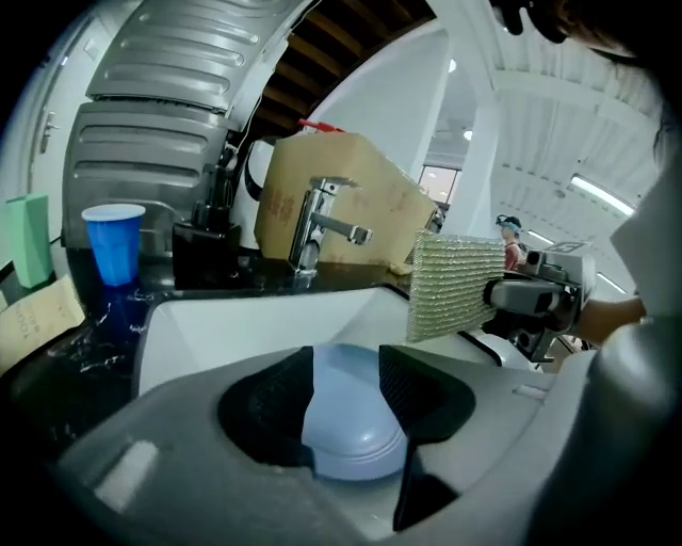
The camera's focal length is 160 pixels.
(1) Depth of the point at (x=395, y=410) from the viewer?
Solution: 67 millimeters
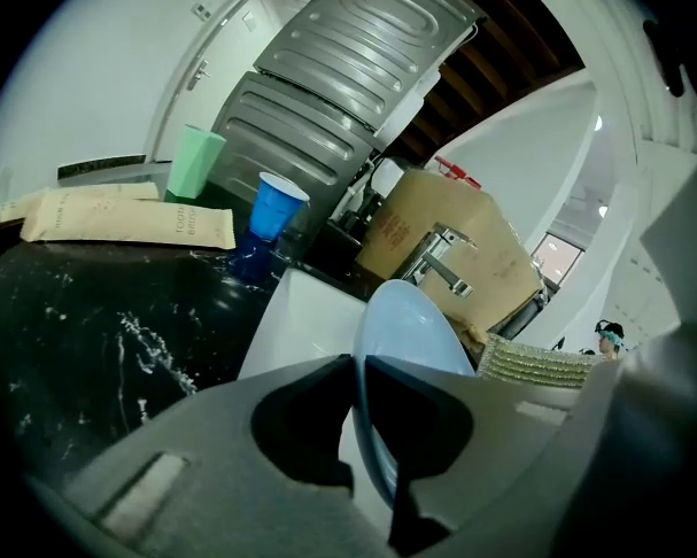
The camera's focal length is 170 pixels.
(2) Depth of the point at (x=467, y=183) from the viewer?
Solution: 458 millimeters
